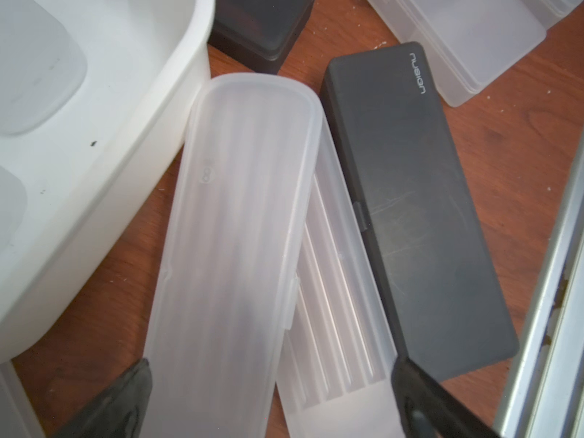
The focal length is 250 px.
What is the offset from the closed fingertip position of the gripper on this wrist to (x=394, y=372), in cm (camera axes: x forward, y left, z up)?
(0.2, -4.6, -0.2)

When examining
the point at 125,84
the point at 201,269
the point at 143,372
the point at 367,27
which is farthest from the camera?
the point at 367,27

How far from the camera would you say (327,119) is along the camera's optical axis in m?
0.17

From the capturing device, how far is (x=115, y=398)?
0.220ft

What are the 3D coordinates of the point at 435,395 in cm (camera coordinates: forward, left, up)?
(7.5, -4.2, -4.9)

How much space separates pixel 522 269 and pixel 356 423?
0.16m

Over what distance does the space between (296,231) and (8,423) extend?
0.19 metres

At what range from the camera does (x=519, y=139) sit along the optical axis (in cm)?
20.7

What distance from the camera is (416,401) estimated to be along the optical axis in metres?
0.08

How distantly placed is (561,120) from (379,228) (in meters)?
0.19

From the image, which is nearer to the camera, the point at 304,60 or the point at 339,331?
the point at 339,331

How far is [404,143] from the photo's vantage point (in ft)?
0.54

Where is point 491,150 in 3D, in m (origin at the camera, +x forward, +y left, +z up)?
(0.202, -0.152, 0.048)

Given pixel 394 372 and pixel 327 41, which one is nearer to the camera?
pixel 394 372

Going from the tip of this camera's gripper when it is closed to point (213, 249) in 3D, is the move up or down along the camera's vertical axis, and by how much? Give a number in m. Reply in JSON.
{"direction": "up", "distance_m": 0.037}

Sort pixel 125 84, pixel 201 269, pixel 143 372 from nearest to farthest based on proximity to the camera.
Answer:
pixel 143 372, pixel 201 269, pixel 125 84

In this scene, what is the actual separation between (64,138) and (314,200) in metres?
0.17

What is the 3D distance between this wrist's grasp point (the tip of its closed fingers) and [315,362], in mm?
67

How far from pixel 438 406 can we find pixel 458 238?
0.11m

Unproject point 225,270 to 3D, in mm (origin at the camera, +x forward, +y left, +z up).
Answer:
(132, 37, -27)

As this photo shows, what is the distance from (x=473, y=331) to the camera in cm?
15.2

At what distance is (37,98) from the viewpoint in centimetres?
15.5

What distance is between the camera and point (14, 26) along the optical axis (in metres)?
0.15

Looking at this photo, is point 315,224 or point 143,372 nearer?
point 143,372

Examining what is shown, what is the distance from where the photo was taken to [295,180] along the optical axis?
0.14 metres

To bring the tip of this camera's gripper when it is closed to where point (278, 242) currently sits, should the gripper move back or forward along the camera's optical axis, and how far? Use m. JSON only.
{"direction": "forward", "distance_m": 0.039}
